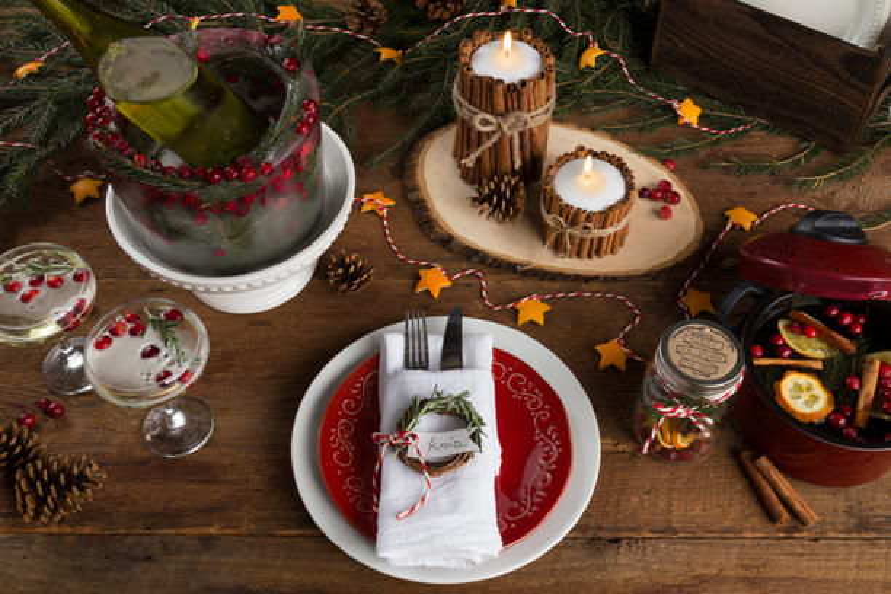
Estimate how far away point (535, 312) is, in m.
1.03
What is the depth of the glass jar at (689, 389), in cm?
82.0
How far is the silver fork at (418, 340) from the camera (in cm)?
92.0
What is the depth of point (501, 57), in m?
1.04
